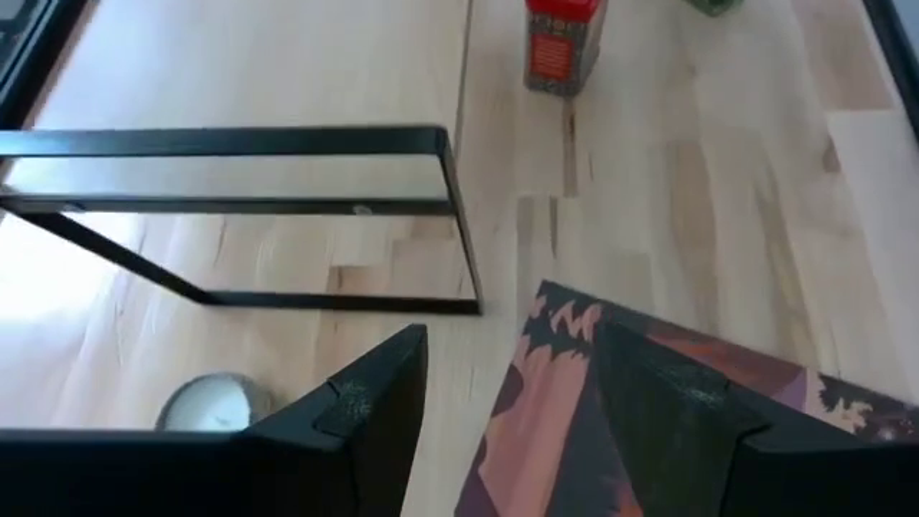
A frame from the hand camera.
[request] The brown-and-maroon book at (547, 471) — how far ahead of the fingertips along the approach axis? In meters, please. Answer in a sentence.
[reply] Along the gripper's pointing direction, the brown-and-maroon book at (547, 471) lies ahead of the fingertips by 0.104 m.
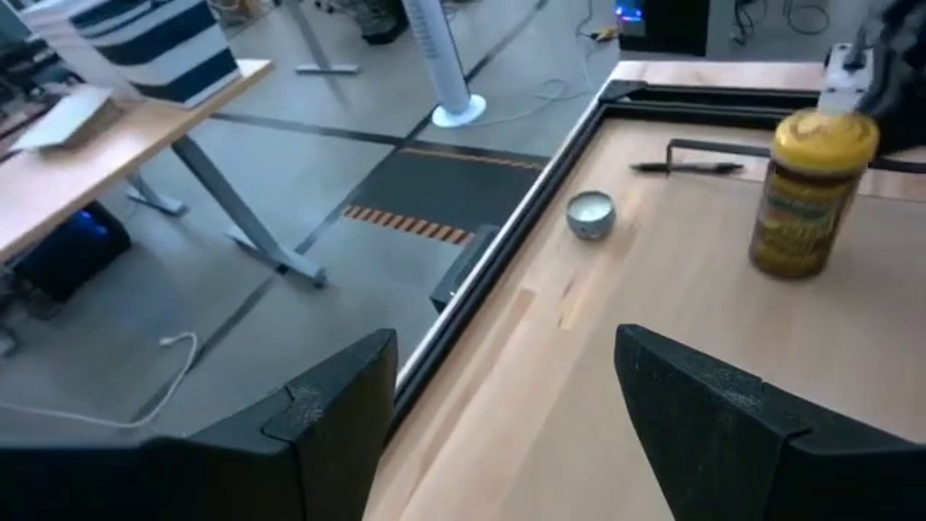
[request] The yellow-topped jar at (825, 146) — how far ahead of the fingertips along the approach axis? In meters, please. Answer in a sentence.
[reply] Along the gripper's pointing direction, the yellow-topped jar at (825, 146) lies ahead of the fingertips by 0.170 m.
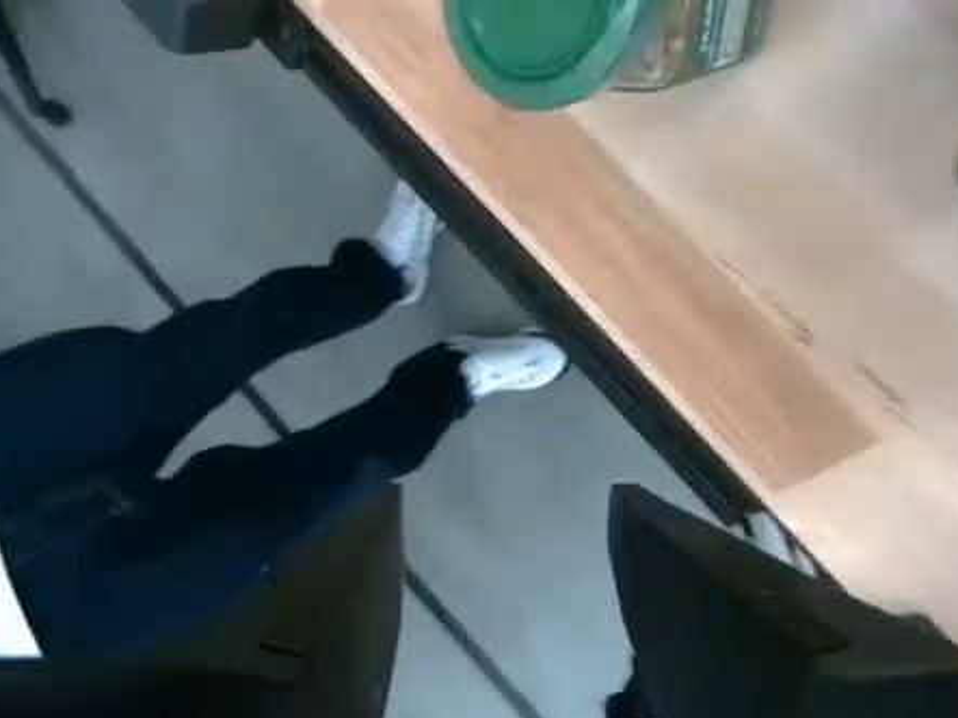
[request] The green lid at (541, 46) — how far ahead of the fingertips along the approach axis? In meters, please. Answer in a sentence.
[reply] Along the gripper's pointing direction, the green lid at (541, 46) lies ahead of the fingertips by 0.057 m.
